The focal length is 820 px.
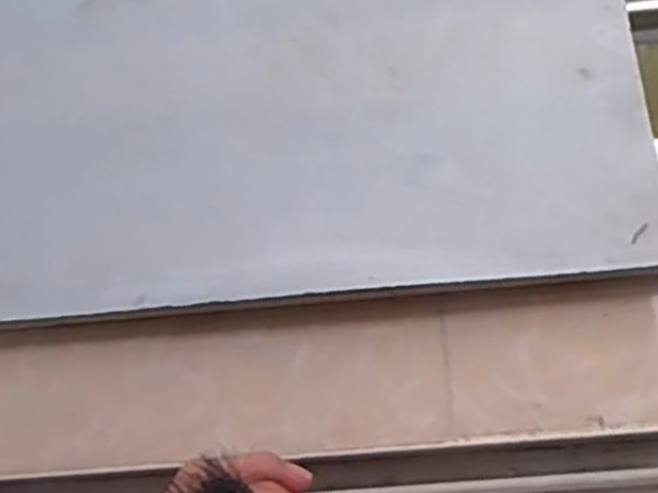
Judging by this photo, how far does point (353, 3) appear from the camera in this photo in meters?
0.447

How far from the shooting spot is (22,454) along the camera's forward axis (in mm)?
407

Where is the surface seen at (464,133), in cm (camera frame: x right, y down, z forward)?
(7.1, -5.9, 41.5)

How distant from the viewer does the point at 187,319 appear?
409 millimetres

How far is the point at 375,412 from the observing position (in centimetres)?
38.8

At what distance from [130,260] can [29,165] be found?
84mm

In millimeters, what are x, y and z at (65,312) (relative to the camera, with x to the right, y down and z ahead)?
(-126, 30, 414)

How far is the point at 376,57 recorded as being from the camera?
0.435 metres

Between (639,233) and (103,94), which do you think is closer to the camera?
(639,233)

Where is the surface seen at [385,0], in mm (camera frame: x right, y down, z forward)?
(32, -138, 446)

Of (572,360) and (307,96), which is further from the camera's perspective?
(307,96)

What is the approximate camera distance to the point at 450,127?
1.366ft

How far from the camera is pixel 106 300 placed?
0.411 m

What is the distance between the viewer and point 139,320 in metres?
0.411

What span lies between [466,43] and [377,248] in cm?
12.6

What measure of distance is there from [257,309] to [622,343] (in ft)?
0.571

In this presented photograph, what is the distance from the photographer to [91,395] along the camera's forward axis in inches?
16.13

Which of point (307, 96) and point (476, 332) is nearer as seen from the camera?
point (476, 332)

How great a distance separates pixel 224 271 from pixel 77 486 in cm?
11.9

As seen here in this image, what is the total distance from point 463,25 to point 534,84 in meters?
0.055

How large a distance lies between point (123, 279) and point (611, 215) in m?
0.239
